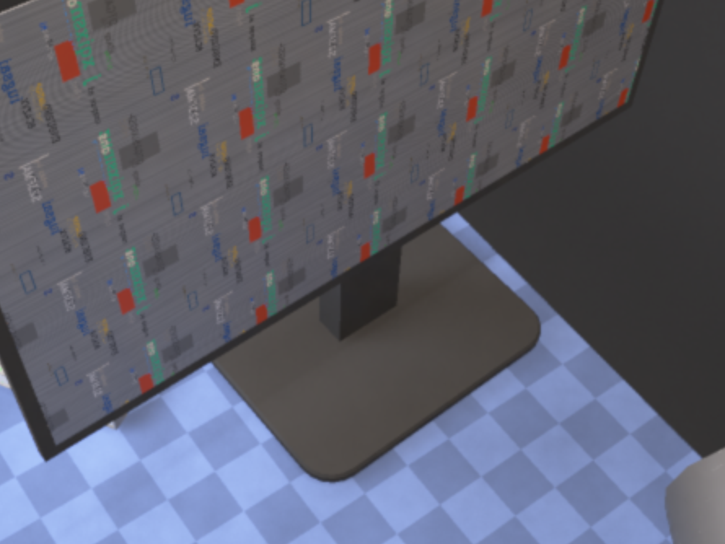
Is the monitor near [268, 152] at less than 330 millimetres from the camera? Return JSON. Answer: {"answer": false}
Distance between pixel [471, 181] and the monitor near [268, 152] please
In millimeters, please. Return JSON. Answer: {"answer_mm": 212}
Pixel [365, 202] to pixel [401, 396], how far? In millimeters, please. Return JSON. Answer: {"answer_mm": 166}
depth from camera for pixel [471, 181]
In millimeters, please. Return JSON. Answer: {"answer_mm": 760}
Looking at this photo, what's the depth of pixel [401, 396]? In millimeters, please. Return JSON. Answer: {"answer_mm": 785}
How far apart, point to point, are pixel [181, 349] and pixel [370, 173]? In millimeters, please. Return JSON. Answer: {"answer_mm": 156}
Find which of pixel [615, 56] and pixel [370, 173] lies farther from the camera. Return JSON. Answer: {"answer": "pixel [615, 56]"}
